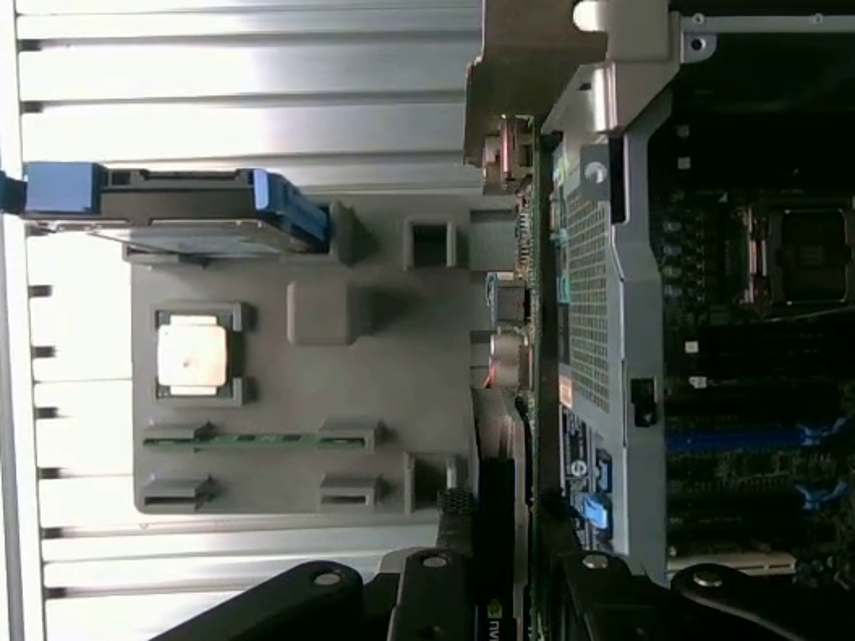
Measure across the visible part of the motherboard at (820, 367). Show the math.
True size ≈ 30.7 cm
Endpoints: (820, 114), (820, 585)
Apparent size = 585 - 114 = 471 px
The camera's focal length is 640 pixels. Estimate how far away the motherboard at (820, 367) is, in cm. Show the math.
Depth = focal length × true size / apparent size = 640 × 30.7 / 471 = 41.7 cm
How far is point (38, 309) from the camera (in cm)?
41.7
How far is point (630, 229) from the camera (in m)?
0.272
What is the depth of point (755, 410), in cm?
41.0
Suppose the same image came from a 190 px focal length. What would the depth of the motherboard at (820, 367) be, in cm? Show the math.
Depth = focal length × true size / apparent size = 190 × 30.7 / 471 = 12.4 cm
